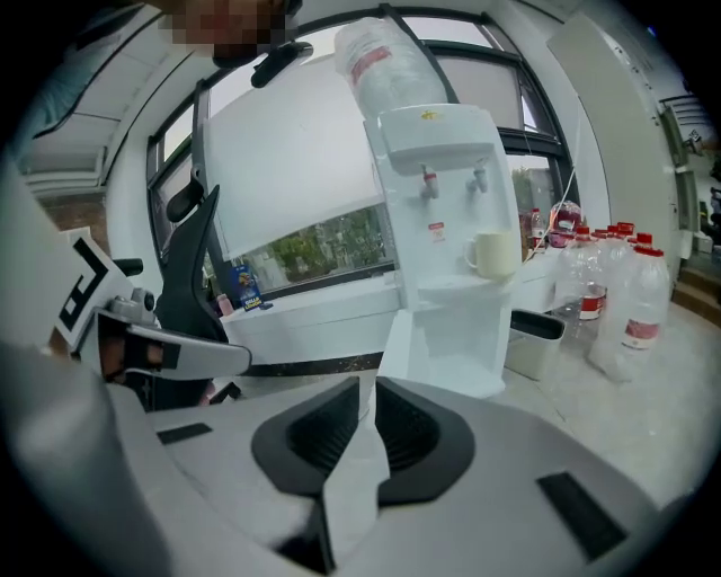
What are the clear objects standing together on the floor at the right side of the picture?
Large plastic bottles
I need to know: is the cream mug @ (491, 254) over 200 millimetres from the camera? Return JSON.
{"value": true}
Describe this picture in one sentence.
A wide-angle view past a grey and black gripper shows a room with a white water dispenser holding a pale mug, a black chair by the windows, and a group of plastic bottles with red caps on the floor.
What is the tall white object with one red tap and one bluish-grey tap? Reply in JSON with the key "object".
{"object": "water dispenser"}
